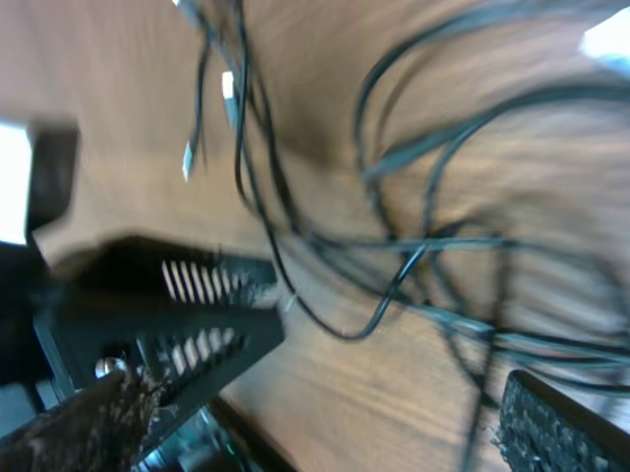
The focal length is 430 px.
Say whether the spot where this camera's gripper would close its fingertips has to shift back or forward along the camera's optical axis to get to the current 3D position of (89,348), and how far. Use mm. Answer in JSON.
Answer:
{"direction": "forward", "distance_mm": 45}

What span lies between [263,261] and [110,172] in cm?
63.6

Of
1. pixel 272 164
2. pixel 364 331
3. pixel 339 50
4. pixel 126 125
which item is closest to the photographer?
pixel 339 50

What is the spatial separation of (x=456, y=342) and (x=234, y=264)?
4.81 inches

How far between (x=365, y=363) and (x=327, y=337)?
4.2 cm

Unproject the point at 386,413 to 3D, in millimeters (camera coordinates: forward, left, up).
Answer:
(298, -51, -125)

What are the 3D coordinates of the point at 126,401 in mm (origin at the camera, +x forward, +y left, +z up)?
(82, 36, -32)

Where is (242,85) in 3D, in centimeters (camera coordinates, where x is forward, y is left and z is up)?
(30.7, 5.2, 10.8)

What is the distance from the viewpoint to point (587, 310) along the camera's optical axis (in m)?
0.159

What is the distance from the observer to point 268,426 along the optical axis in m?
0.521

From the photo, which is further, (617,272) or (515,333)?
(515,333)

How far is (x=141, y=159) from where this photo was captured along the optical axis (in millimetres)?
575

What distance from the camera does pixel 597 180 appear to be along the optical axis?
0.142 m

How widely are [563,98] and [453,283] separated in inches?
3.90

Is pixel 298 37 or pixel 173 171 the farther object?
pixel 173 171

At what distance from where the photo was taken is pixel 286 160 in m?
0.293

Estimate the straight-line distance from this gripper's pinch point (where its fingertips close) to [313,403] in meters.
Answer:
0.319

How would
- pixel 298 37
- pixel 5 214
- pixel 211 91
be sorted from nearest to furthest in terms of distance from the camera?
pixel 5 214
pixel 298 37
pixel 211 91

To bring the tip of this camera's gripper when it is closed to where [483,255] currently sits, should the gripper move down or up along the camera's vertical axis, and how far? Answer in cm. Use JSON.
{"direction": "up", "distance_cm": 2.6}

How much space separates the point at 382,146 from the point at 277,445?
430 mm

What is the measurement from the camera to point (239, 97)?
12.44 inches

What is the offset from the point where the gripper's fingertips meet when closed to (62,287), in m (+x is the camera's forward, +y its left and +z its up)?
(0.061, 0.095, 0.016)

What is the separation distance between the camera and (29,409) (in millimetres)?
154

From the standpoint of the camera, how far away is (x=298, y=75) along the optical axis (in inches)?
9.94

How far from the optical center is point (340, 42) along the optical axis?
0.216 metres

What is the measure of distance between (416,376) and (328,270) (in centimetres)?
9.0

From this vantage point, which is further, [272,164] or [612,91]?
[272,164]
